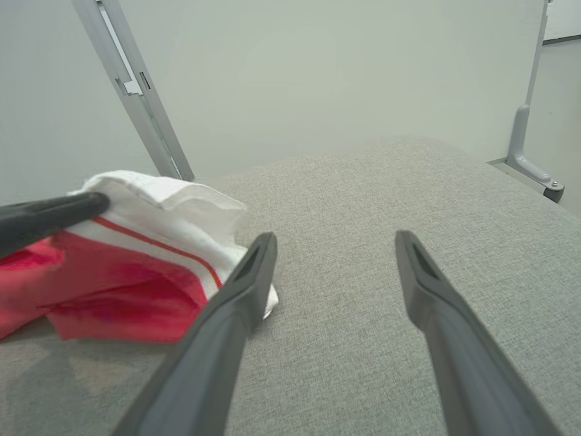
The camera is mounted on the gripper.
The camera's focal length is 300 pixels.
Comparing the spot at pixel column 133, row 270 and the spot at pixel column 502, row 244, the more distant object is the spot at pixel column 502, row 244.
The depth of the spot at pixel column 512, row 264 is 216 mm.
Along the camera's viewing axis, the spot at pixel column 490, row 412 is 48 mm out.
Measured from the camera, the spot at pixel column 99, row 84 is 649 mm away.
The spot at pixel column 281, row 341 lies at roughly 206 mm from the camera.
